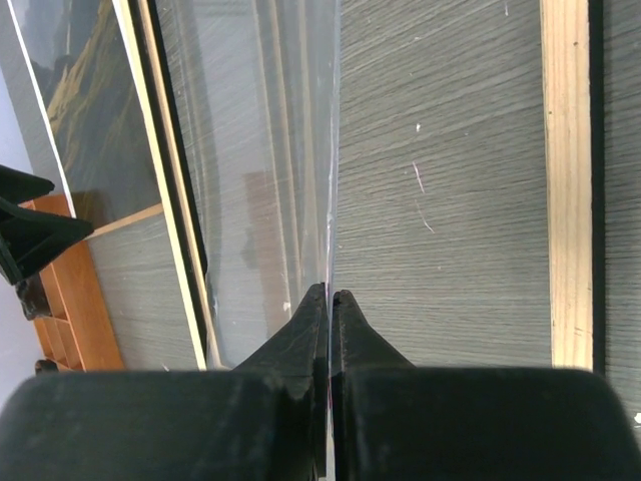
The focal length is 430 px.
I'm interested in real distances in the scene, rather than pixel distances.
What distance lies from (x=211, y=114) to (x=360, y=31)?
0.15m

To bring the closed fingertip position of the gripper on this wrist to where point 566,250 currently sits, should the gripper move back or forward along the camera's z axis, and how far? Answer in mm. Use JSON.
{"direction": "forward", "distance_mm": 22}

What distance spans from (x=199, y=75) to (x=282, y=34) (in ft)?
0.33

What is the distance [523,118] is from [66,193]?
2.067 ft

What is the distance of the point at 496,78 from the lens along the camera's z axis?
0.602 ft

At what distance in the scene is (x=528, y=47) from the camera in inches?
6.77

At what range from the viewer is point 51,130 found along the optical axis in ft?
2.00

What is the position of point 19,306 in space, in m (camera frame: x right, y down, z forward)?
(-0.529, 0.116, 0.779)

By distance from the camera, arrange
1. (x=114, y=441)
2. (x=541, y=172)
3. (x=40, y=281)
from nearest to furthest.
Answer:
1. (x=114, y=441)
2. (x=541, y=172)
3. (x=40, y=281)

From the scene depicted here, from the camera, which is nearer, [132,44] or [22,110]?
[132,44]

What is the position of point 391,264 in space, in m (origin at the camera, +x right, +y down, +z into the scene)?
(0.041, 0.014, 0.248)

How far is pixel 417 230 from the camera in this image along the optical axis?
0.23m

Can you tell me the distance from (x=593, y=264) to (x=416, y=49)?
126 mm

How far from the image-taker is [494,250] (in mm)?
202

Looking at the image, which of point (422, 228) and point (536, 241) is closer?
point (536, 241)

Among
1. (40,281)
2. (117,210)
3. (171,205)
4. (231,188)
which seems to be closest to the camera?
(231,188)

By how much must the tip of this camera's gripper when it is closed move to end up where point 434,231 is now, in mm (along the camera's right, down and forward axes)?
(55, -24, 73)

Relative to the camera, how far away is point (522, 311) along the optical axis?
0.20 metres

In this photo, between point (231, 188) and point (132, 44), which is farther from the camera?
point (132, 44)

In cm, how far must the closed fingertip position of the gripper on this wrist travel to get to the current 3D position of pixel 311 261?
14.4

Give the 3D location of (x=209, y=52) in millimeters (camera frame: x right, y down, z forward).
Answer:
(-80, -137, 321)

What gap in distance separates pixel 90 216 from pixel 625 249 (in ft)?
1.95

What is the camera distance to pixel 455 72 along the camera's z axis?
19.6 centimetres

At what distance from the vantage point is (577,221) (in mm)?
165

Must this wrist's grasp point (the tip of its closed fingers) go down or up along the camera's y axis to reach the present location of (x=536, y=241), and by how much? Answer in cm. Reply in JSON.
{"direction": "up", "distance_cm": 2.0}

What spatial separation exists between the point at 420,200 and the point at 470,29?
0.269 ft

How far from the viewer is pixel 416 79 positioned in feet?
0.69
